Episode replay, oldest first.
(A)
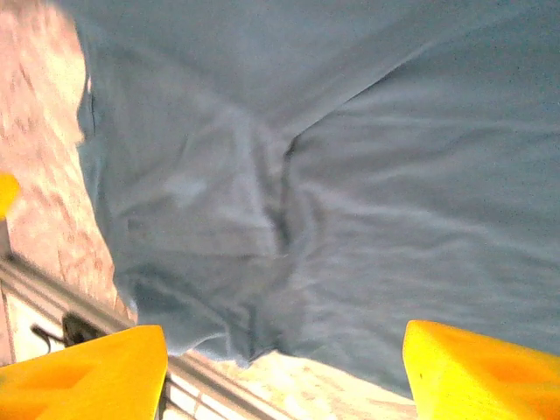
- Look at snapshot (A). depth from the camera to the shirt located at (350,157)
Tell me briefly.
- Looks like 8.7 inches.
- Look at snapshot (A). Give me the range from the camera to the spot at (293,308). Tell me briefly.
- Looks like 10.7 inches.
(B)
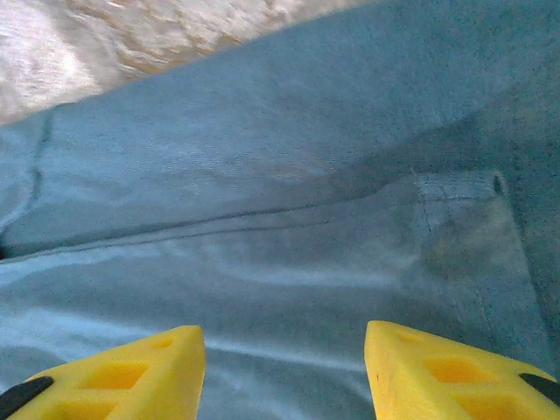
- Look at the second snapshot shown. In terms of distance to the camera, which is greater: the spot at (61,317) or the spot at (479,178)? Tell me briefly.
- Looks like the spot at (61,317).
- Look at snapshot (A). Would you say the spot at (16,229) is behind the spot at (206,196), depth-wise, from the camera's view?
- yes
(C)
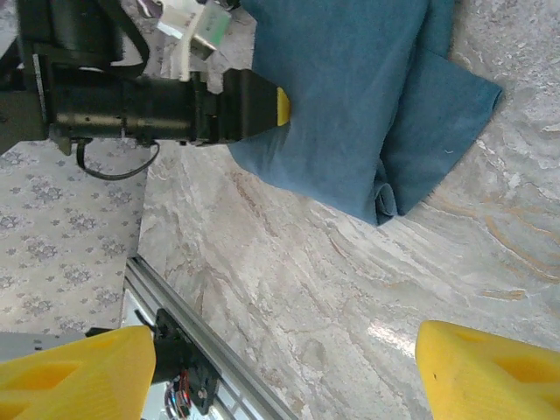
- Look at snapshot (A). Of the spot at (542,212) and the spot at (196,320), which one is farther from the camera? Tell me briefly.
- Farther: the spot at (196,320)
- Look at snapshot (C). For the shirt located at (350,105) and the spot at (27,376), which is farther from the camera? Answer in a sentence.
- The shirt located at (350,105) is further.
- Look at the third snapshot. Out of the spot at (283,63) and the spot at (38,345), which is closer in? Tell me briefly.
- Looks like the spot at (283,63).
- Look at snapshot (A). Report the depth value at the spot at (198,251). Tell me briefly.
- Roughly 12.3 inches.
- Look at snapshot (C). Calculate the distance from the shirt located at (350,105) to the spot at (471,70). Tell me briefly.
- Close to 3.3 inches.
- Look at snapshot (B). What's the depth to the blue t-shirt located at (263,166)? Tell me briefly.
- Close to 4.8 inches.
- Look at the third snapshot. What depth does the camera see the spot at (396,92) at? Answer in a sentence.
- The spot at (396,92) sits about 9.5 inches away.
